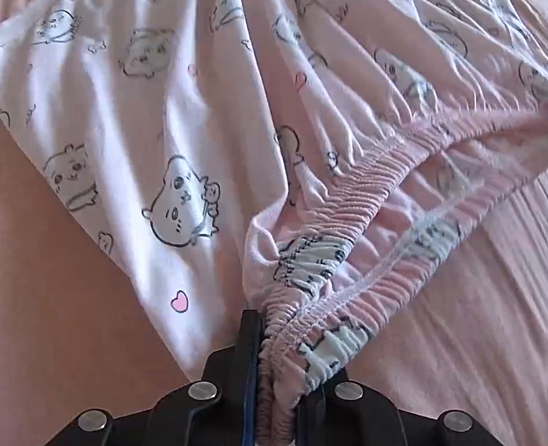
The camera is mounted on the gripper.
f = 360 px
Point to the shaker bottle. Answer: No shaker bottle in view.
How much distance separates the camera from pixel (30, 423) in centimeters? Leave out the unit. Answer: 12.3
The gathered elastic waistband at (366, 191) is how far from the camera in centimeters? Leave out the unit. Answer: 13.2
